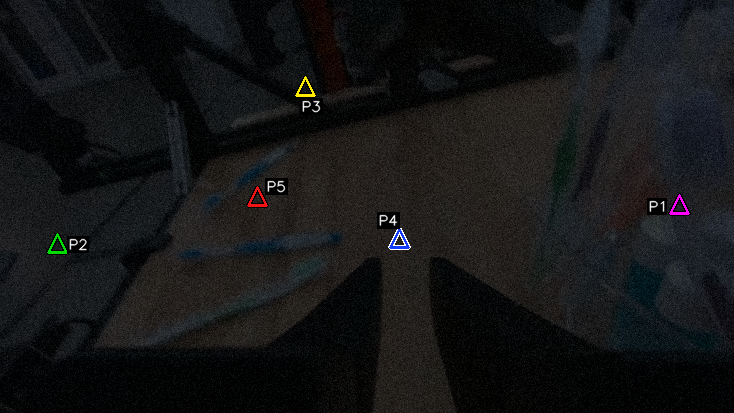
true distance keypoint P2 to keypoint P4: 284.2 cm
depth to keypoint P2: 234.8 cm
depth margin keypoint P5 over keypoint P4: 13.2 cm
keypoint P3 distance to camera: 262.1 cm
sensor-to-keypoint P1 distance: 12.7 cm
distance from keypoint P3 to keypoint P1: 269.7 cm
